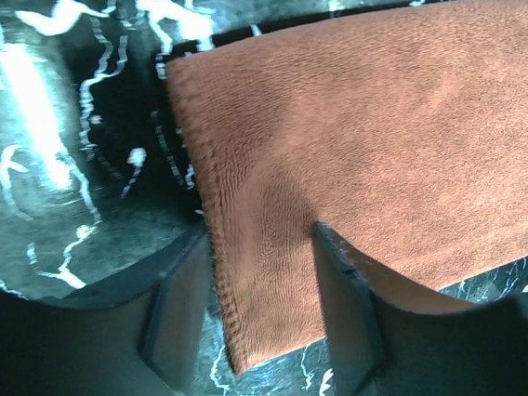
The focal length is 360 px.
> Lateral offset direction of the brown towel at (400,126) relative to the TCP: left or right?
Right, I think.
> Quick check: fingertips to the brown towel, along the approach axis, how far?
It's 0.031 m.
